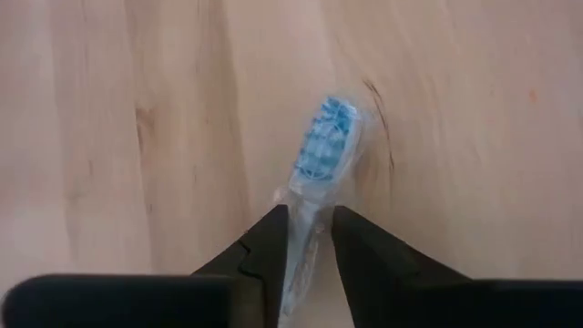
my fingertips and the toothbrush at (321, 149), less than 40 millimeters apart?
yep

